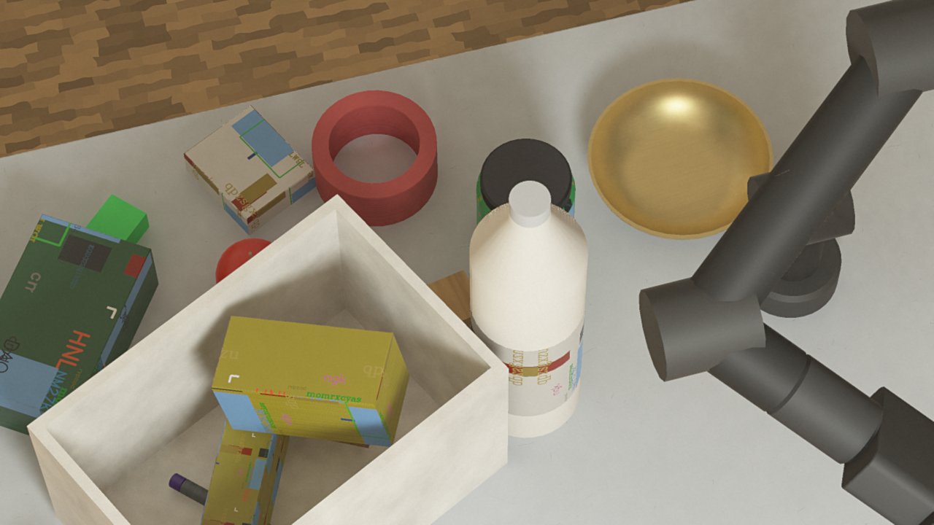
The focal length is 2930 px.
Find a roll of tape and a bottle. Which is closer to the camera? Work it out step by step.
Roll of tape: at (376, 120), depth ≈ 246.7 cm
Bottle: at (532, 305), depth ≈ 214.8 cm
Comparison: 214.8 < 246.7
Closer: bottle
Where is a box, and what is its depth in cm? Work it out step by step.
Pixel: (311, 380)
Opposite edges: (216, 369), (405, 391)
Apparent size = √((405 − 216)² + (391 − 369)²) = 190 px
Physical size ≈ 14.5 cm
Distance from the camera = focal length × physical size ÷ apparent size = 2930 × 14.5 ÷ 190 = 223.6 cm
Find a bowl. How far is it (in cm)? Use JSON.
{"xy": [677, 157], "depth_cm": 246.8}
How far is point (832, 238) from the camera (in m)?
2.396
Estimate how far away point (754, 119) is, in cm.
244.8
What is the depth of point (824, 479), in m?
2.331
